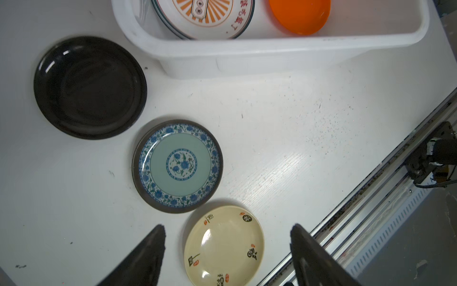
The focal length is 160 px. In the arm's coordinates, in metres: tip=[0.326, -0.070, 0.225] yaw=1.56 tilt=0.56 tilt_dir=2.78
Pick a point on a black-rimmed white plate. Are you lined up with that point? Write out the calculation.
Black-rimmed white plate: at (176, 165)
Spot straight below the gripper: (201, 175)
Offset right in the image ≈ -0.043 m
Offset up in the image ≈ 0.020 m
Image right, in the arm's axes = (cos(yaw), sin(yaw)) = (cos(1.56), sin(1.56)) = (0.011, 1.000)
Image up, in the arm's axes = (-sin(yaw), cos(yaw)) = (-1.000, 0.011)
Move = offset right × image right + offset up × image up = -0.043 × (0.011, 1.000) + 0.020 × (-1.000, 0.011) = (-0.020, -0.043) m
Goal = tip + move = (0.326, -0.070) + (-0.020, -0.043) = (0.306, -0.113) m
Distance to move = √((-0.020)² + (-0.043)²) = 0.047 m
Lined up (within 0.02 m)? 0.047 ≥ 0.02, so no
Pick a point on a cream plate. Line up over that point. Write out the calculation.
Cream plate: at (224, 248)
Spot straight below the gripper: (201, 175)
Offset right in the image ≈ 0.046 m
Offset up in the image ≈ -0.133 m
Image right, in the arm's axes = (cos(yaw), sin(yaw)) = (cos(1.56), sin(1.56)) = (0.011, 1.000)
Image up, in the arm's axes = (-sin(yaw), cos(yaw)) = (-1.000, 0.011)
Move = offset right × image right + offset up × image up = 0.046 × (0.011, 1.000) + (-0.133) × (-1.000, 0.011) = (0.134, 0.045) m
Goal = tip + move = (0.326, -0.070) + (0.134, 0.045) = (0.460, -0.025) m
Distance to move = √(0.134² + 0.045²) = 0.141 m
Lined up before moving (within 0.02 m)? 0.141 ≥ 0.02, so no
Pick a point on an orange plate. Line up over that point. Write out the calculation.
Orange plate: at (302, 16)
Spot straight below the gripper: (201, 175)
Offset right in the image ≈ 0.214 m
Offset up in the image ≈ 0.316 m
Image right, in the arm's axes = (cos(yaw), sin(yaw)) = (cos(1.56), sin(1.56)) = (0.011, 1.000)
Image up, in the arm's axes = (-sin(yaw), cos(yaw)) = (-1.000, 0.011)
Move = offset right × image right + offset up × image up = 0.214 × (0.011, 1.000) + 0.316 × (-1.000, 0.011) = (-0.314, 0.217) m
Goal = tip + move = (0.326, -0.070) + (-0.314, 0.217) = (0.012, 0.147) m
Distance to move = √((-0.314)² + 0.217²) = 0.382 m
Lined up before moving (within 0.02 m)? 0.382 ≥ 0.02, so no
